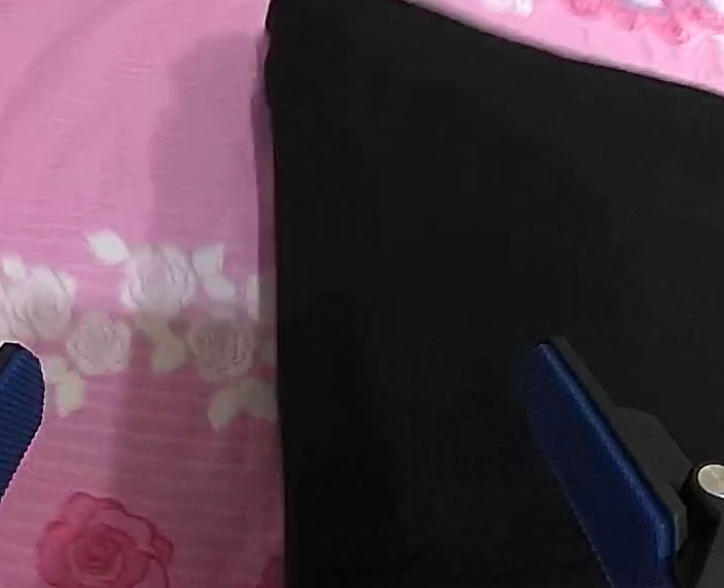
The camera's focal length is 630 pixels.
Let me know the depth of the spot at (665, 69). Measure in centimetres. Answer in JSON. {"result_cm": 32.2}
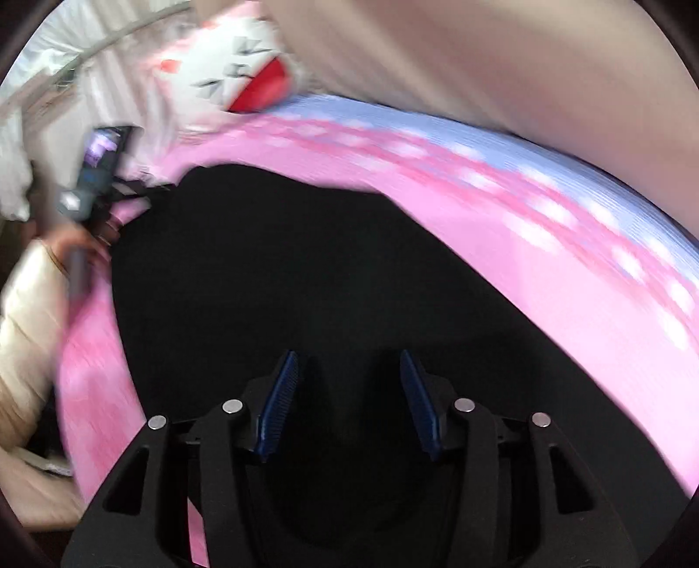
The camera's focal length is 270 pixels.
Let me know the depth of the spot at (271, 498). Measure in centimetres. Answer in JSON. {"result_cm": 10.8}
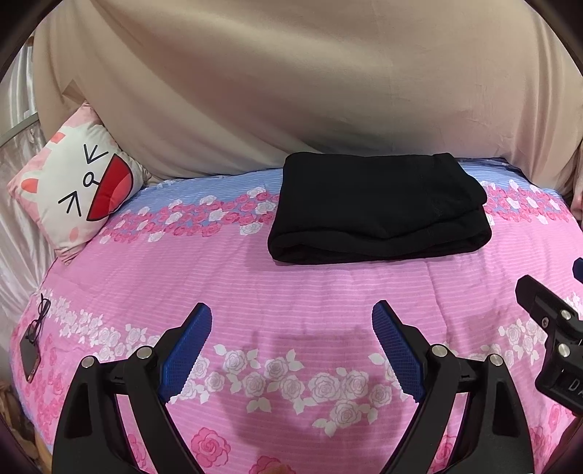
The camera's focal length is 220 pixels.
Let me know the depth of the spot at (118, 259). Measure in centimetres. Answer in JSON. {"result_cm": 32.8}
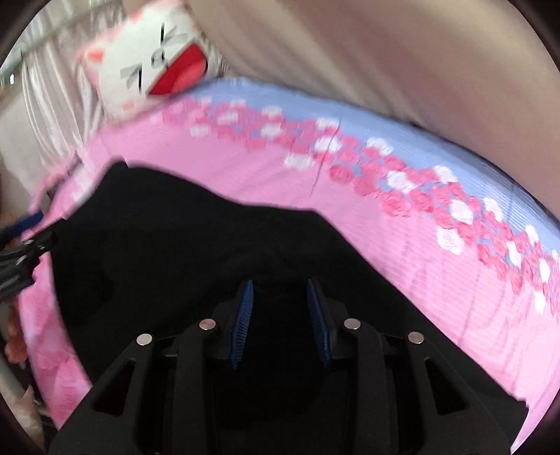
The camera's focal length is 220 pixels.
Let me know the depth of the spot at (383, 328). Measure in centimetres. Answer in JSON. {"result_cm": 11.3}
